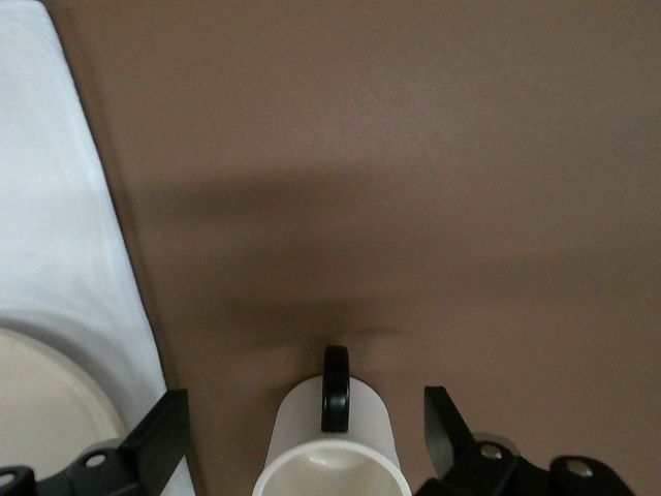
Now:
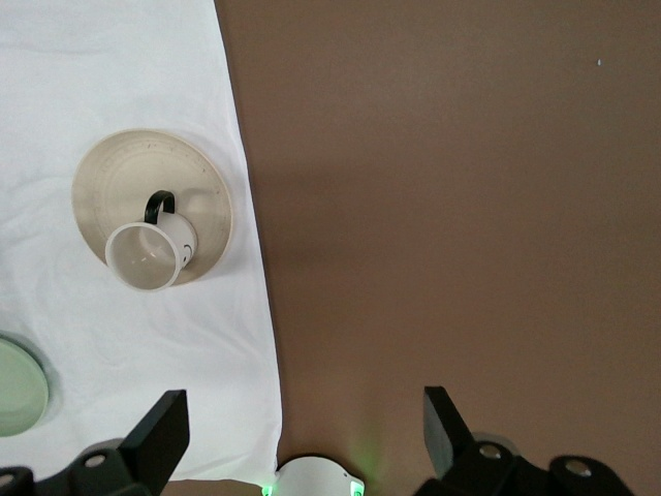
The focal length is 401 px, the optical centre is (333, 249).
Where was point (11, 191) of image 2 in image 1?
out of view
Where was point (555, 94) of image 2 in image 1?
out of view
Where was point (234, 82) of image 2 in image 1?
[126, 220]
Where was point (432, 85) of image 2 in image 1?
[488, 212]
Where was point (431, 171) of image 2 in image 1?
[490, 355]
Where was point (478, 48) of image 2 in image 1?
[571, 145]
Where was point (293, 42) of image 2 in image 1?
[229, 149]
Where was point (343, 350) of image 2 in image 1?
out of view
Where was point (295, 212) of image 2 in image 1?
[251, 431]
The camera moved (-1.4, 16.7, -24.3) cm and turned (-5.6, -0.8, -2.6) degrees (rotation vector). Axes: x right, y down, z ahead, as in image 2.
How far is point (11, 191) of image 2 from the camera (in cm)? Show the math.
Same point in image 1: out of view, so can't triangulate
Depth by eye ~ 58.5 cm
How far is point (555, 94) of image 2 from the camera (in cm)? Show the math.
Same point in image 1: out of view, so can't triangulate
Depth by eye ~ 52.2 cm
